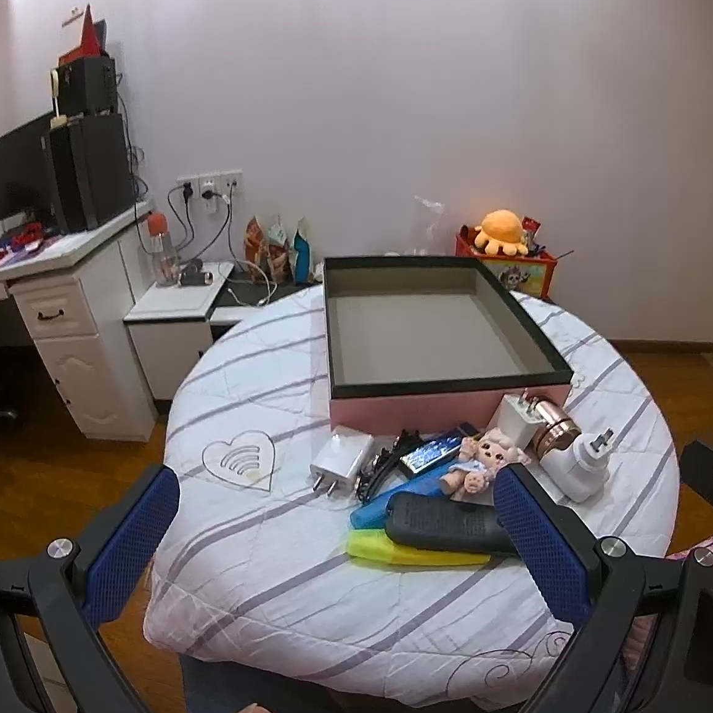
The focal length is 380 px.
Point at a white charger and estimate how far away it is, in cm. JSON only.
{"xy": [343, 453], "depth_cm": 30.2}
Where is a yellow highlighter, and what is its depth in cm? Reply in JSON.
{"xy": [371, 545], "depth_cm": 23.6}
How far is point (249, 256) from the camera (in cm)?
128.8
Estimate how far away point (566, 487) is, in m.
0.262
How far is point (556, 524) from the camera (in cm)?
7.3
